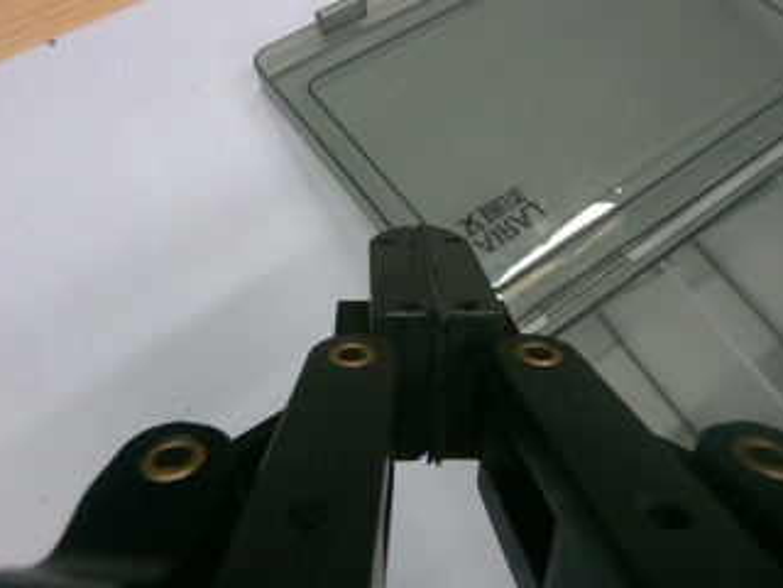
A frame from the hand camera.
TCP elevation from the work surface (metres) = 0.070
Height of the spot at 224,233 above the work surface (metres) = 0.000
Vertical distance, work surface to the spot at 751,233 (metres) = 0.023
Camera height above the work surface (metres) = 0.170
